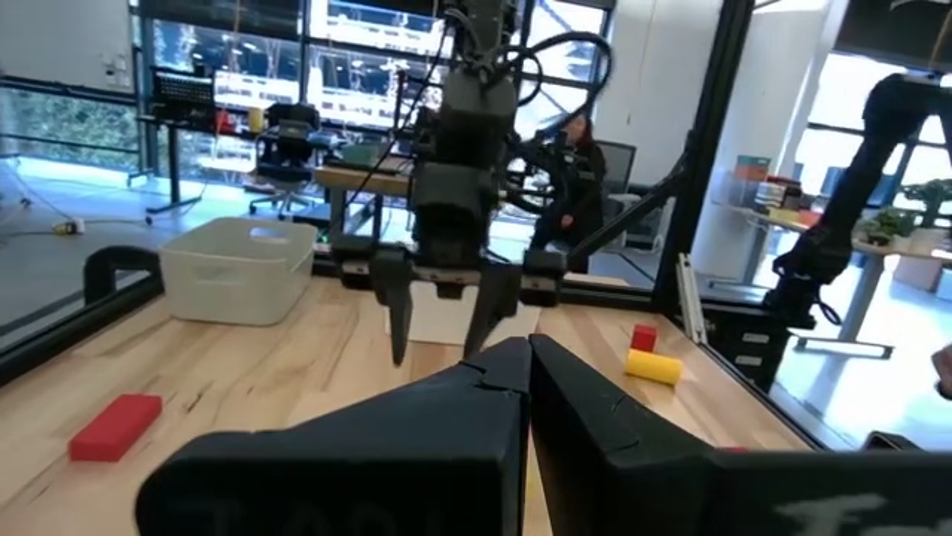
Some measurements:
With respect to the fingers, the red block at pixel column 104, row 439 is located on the left.
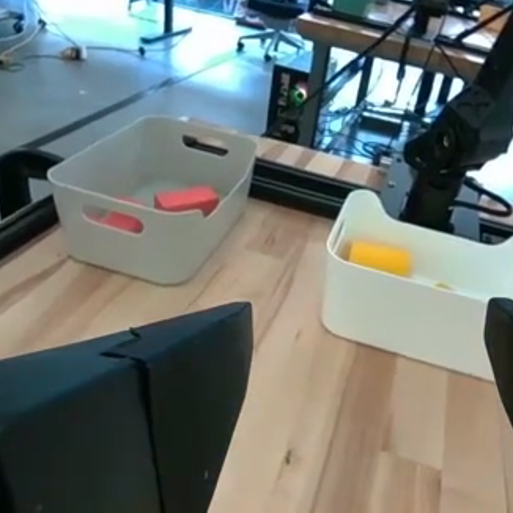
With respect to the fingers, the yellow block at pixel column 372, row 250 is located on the right.
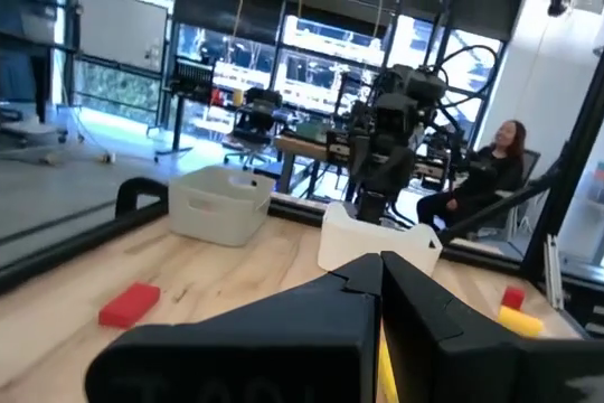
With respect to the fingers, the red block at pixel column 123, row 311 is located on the left.
